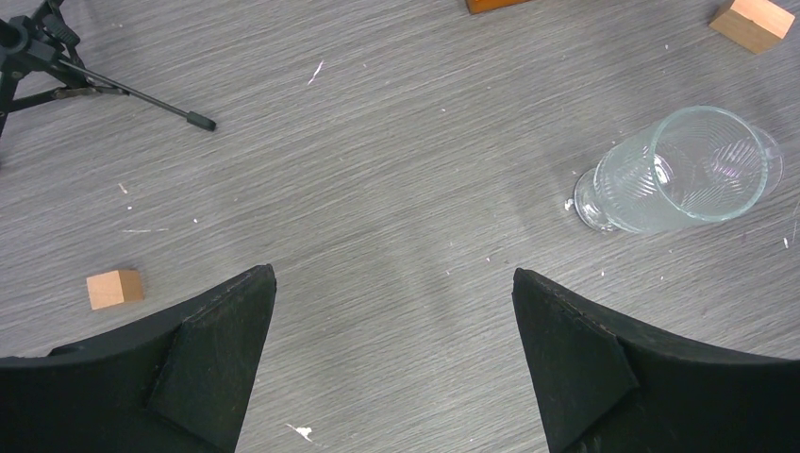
Question: Ignoring left-right and up-down, how far ahead of the fingers along the approach axis is the tan cube at <115, 287>? In centimetres, please. No need to be exact. Digits only.
Answer: 8

Question: How far to the left or right of where the gripper is pointing is the tan cube at <115, 287>? In centimetres, please. No need to be exact. Digits only. Count right as positive.
Answer: -21

Question: How far off are the gripper fingertips from the small black tripod? In centimetres, please. No need to be exact. Digits only.
Answer: 31

